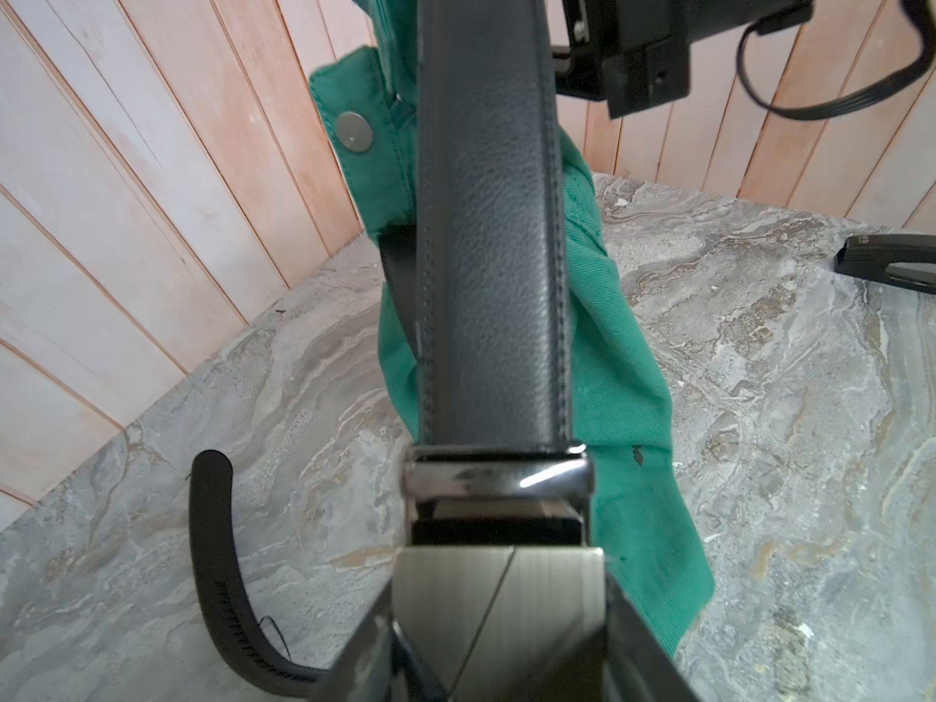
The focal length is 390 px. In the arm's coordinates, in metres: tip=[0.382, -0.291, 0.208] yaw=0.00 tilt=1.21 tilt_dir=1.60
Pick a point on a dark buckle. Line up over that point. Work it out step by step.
Dark buckle: pixel (497, 584)
Where the gripper would land: (528, 677)
Error right in the image ~ 0.002 m
Error up in the image ~ -0.009 m (measured parallel to the ground, though from here the point appears above the landing spot)
Image right, in the arm's axes = (cos(yaw), sin(yaw)) = (cos(0.00), sin(0.00)) = (1.000, 0.000)
Image up, in the arm's axes = (-sin(yaw), cos(yaw)) = (0.000, 1.000)
Move = error right * image right + error up * image up = 0.002 * (1.000, 0.000) + (-0.009) * (0.000, 1.000) = (0.002, -0.009) m
Goal = tip + move = (0.382, -0.291) + (0.002, -0.009) = (0.384, -0.300) m
Distance to move = sqrt(0.002**2 + (-0.009)**2) = 0.009 m
Lined up before moving (within 0.02 m)? 0.009 < 0.02, so yes
